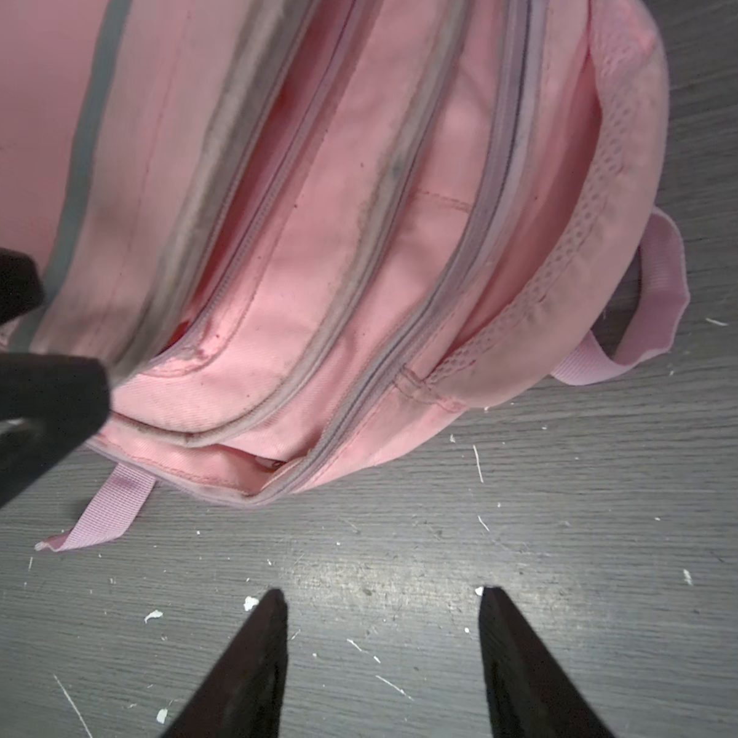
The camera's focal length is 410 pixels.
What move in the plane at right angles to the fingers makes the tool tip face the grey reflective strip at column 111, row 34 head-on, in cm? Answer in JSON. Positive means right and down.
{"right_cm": -7, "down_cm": -11}

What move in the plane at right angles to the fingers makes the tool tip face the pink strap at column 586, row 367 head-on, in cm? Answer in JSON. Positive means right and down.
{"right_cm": 8, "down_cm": -1}

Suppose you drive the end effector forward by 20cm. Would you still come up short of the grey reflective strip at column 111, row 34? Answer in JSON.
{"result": false}

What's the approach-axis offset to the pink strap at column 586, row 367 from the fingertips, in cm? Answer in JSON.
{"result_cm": 9}

